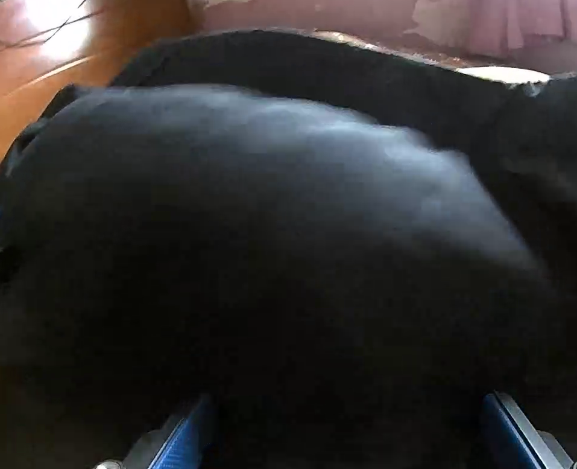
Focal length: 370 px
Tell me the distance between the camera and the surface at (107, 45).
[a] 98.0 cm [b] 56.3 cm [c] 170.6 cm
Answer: a
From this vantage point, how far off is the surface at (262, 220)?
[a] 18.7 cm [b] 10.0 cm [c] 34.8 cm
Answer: b
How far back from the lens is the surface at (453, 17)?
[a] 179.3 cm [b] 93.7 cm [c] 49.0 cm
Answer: b
